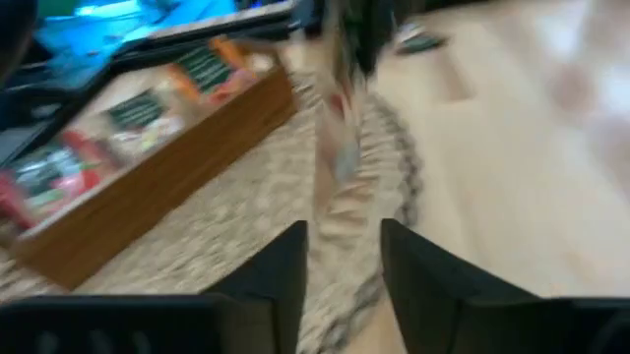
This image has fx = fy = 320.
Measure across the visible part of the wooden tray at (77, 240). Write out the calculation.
Real size ≈ 23.0 cm
Edge pixels: (44, 274), (281, 64)
Apparent size = √((281 - 44)² + (274 - 64)²) = 317 px
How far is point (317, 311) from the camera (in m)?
0.173
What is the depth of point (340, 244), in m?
0.200
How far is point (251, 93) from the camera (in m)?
0.267
